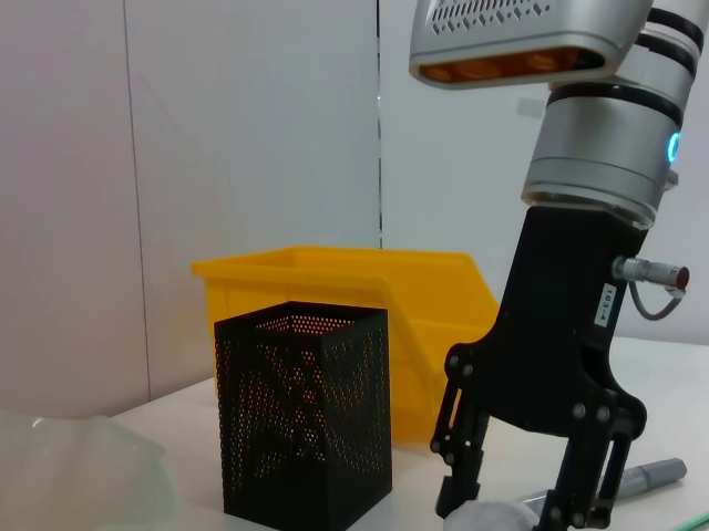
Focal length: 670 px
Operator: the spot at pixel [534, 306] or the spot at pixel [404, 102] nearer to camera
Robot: The spot at pixel [534, 306] is closer.
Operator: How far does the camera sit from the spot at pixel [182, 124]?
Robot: Close to 608 mm.
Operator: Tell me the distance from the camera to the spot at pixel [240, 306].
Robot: Approximately 529 mm.
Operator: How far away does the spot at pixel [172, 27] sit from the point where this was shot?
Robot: About 593 mm.
